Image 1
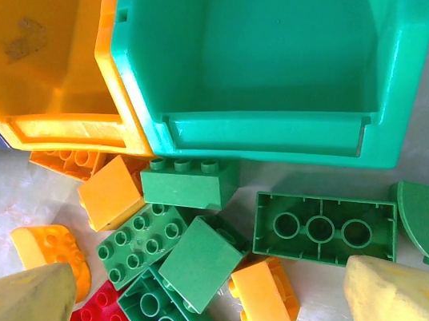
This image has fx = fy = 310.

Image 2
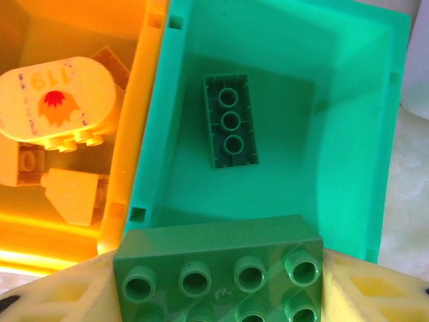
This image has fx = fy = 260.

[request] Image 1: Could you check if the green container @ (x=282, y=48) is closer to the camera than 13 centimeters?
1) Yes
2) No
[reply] 2
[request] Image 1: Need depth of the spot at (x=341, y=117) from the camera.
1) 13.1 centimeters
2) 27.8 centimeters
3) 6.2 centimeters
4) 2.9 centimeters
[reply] 1
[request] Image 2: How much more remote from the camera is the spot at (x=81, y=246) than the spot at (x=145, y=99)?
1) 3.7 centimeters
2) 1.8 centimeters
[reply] 1
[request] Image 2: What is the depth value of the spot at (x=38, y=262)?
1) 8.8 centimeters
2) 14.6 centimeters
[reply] 2
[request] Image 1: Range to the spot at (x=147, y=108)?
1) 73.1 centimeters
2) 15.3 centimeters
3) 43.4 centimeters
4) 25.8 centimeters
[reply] 2
